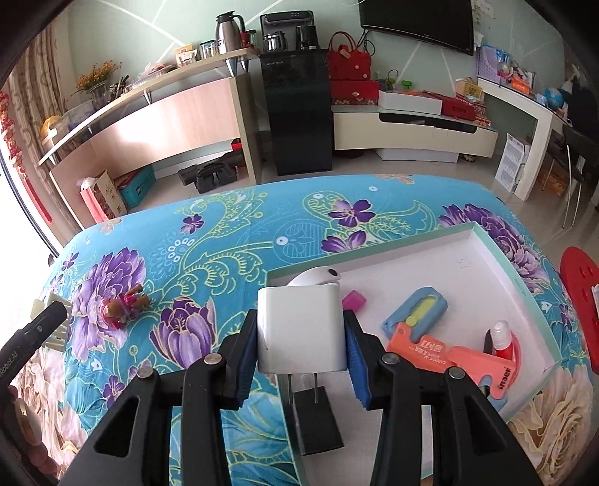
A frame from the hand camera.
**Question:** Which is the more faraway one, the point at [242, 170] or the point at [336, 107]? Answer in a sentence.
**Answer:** Comparing the point at [242, 170] with the point at [336, 107], the object at greater depth is the point at [242, 170].

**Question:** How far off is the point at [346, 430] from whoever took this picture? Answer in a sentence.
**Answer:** The point at [346, 430] lies at roughly 14.9 cm from the camera.

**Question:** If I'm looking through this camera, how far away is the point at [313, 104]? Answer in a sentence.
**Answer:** The scene depth at the point at [313, 104] is 97.4 cm.

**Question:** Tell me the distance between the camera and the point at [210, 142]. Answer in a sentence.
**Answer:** Measured from the camera, the point at [210, 142] is 123.0 cm away.

